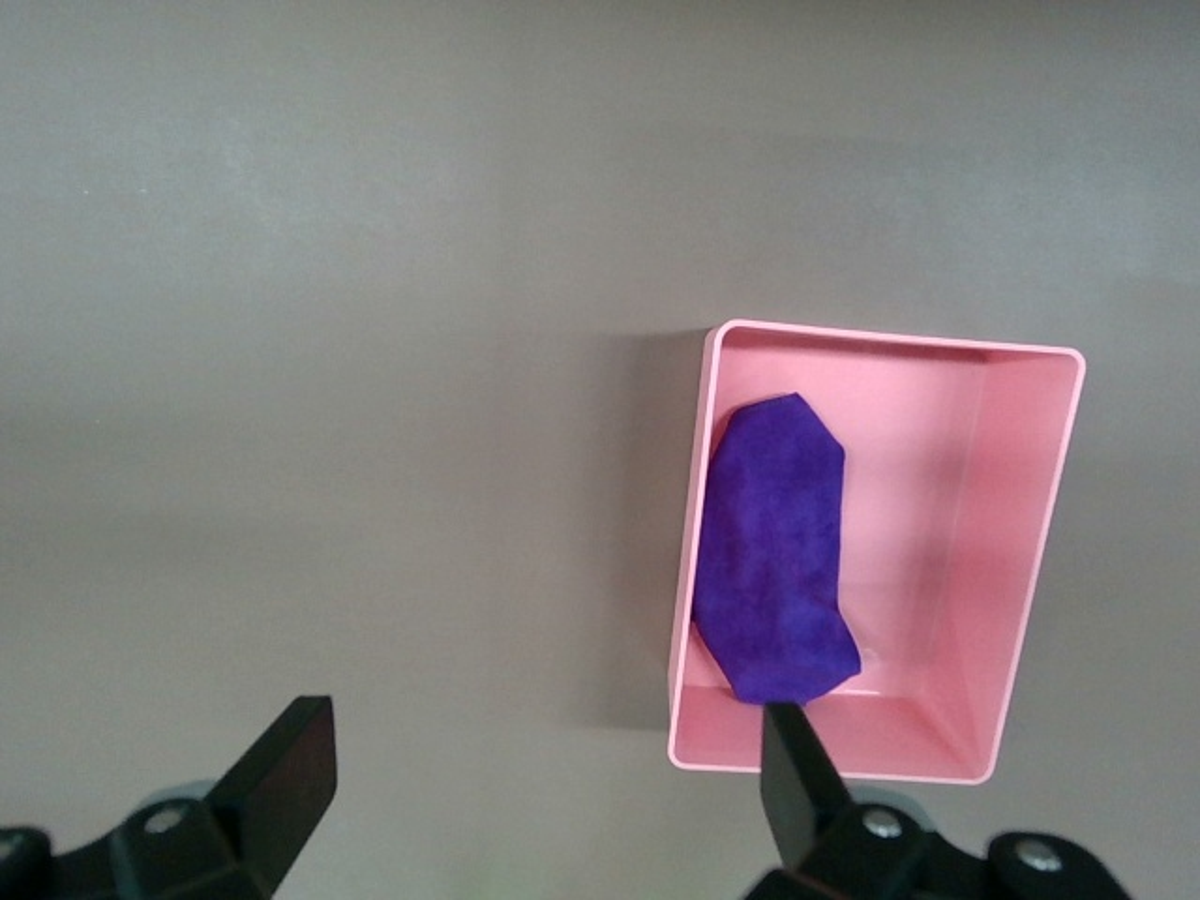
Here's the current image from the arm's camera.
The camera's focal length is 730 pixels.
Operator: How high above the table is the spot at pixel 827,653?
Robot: Its height is 4.8 centimetres.
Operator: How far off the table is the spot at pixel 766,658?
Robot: Its height is 3.7 centimetres.
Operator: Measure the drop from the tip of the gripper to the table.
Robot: The drop is 41.0 centimetres.
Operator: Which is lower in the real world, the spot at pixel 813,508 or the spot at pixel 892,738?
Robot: The spot at pixel 813,508 is lower.
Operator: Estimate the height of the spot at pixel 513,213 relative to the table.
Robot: It's 0.0 centimetres up.
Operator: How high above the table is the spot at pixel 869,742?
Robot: It's 6.2 centimetres up.
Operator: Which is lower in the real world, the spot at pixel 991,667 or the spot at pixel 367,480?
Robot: The spot at pixel 367,480 is lower.
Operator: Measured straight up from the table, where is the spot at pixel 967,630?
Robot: Its height is 3.9 centimetres.
